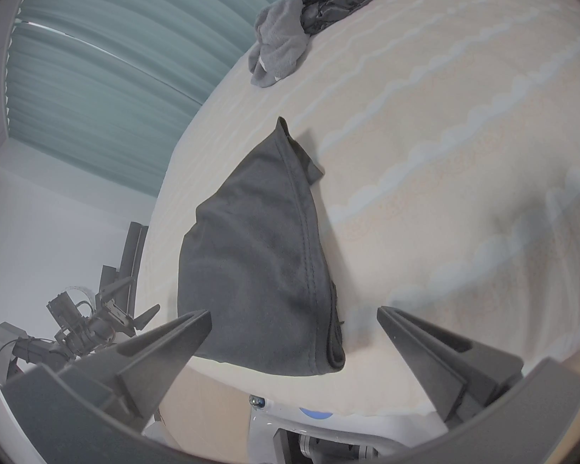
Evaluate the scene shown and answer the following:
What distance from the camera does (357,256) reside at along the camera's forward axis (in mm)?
123

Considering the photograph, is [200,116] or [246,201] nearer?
[246,201]

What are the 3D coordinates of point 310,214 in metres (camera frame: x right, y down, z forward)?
(0.016, -0.014, 0.146)

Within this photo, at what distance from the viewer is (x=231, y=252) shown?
18.8cm

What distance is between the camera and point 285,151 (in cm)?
16.7

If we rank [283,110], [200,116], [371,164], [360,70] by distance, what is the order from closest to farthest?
[371,164] → [360,70] → [283,110] → [200,116]

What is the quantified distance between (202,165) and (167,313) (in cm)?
38.8

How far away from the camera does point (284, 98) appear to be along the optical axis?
0.836 feet

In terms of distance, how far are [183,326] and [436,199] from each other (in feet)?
0.507

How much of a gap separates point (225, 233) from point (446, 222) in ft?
0.664

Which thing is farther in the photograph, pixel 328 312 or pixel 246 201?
pixel 246 201

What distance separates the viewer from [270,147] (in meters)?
0.182

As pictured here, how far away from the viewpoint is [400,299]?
0.097m

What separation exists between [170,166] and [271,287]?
4.157 feet

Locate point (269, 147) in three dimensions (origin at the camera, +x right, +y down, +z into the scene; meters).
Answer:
(-0.021, -0.090, 0.183)

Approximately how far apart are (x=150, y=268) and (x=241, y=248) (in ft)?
2.236

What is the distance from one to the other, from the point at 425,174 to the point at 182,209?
53.4 centimetres

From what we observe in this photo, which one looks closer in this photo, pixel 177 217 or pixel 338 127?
pixel 338 127

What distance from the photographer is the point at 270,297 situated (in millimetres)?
139

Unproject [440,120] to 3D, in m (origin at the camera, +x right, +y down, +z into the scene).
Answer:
(0.112, -0.081, 0.097)

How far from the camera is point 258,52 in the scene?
0.330 m

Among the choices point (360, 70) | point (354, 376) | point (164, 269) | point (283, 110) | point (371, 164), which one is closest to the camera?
point (354, 376)

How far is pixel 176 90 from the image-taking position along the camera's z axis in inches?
44.78
